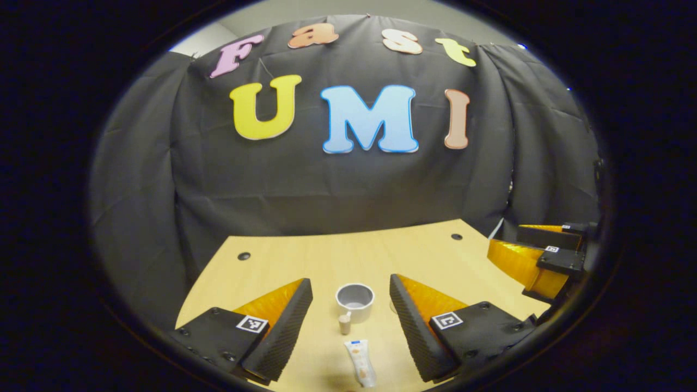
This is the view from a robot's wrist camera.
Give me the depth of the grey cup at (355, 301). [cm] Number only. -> 38.4
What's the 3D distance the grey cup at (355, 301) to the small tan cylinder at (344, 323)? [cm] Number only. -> 12.2
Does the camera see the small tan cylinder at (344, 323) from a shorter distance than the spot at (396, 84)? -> yes
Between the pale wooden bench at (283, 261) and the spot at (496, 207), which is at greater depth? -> spot at (496, 207)
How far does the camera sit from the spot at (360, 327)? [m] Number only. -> 0.317
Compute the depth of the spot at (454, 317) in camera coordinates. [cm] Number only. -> 6.1
